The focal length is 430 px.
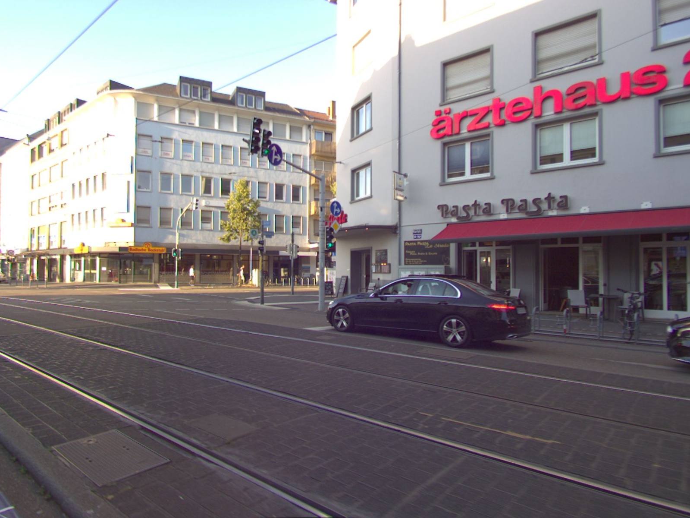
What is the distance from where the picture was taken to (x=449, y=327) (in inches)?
347

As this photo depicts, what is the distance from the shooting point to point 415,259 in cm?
1780

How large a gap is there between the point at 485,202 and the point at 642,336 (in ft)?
22.8

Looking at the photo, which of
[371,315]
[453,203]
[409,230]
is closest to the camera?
[371,315]

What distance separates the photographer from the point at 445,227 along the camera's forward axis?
17.0 m

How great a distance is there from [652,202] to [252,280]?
98.0ft

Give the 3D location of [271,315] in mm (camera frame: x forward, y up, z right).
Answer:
(14828, -1908, -2553)

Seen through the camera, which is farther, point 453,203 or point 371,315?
point 453,203

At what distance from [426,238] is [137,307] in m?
11.5

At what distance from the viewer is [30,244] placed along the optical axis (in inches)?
1954

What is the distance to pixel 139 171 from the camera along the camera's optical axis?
3623cm

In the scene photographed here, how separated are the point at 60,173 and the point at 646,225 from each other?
165 feet

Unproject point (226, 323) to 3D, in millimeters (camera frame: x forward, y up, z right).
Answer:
(11168, -1655, -3129)

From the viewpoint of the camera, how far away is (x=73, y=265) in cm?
4052

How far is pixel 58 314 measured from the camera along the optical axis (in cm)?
1322

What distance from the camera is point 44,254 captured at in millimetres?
41958

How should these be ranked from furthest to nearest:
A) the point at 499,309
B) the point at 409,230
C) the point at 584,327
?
the point at 409,230, the point at 584,327, the point at 499,309

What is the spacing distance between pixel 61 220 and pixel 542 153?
45.8m

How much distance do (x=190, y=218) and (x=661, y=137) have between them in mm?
34251

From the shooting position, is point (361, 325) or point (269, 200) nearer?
point (361, 325)

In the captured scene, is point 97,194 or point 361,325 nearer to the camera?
point 361,325

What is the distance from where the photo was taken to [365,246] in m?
20.3

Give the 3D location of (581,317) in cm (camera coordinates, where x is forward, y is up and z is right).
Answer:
(1418, -178, 739)
